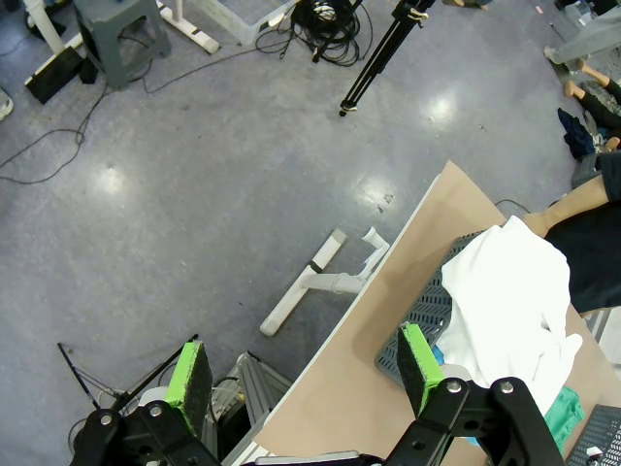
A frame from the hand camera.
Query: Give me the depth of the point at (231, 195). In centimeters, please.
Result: Approximately 137.6 centimeters
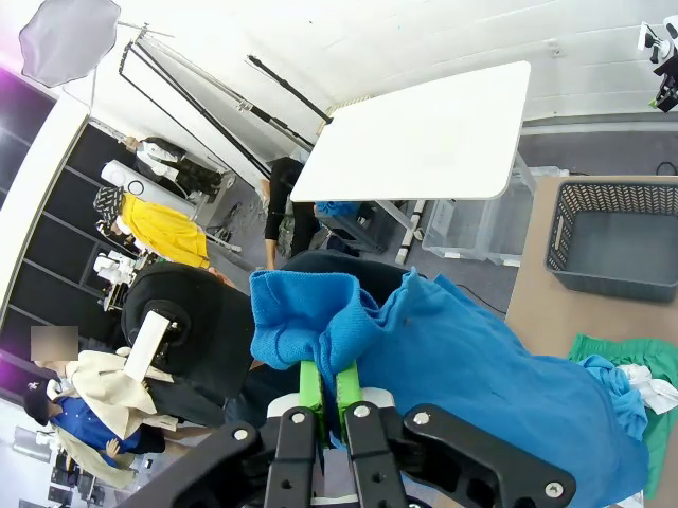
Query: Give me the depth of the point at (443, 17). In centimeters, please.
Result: Approximately 159.8 centimeters
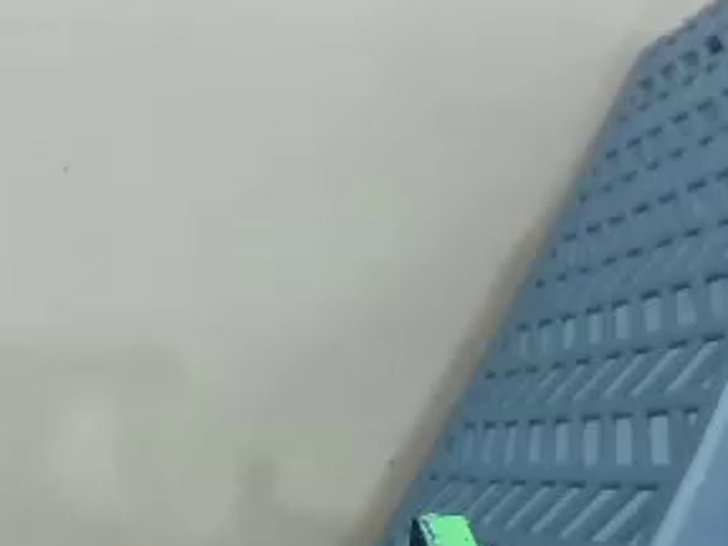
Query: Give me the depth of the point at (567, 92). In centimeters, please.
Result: Approximately 31.7 centimeters
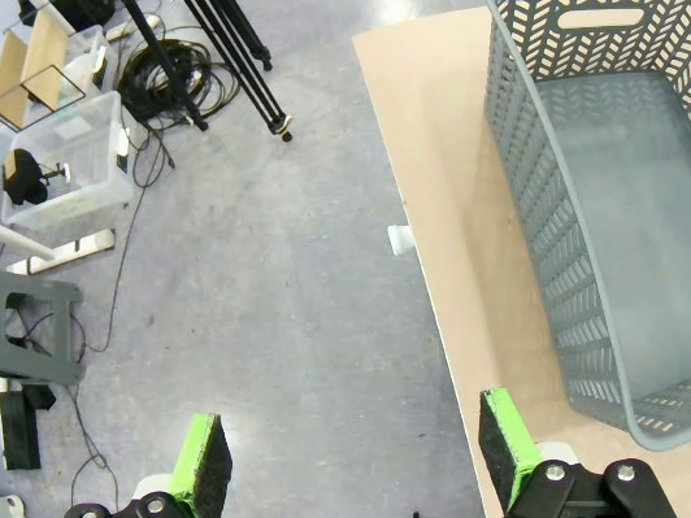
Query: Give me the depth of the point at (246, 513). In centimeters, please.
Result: Approximately 114.9 centimeters
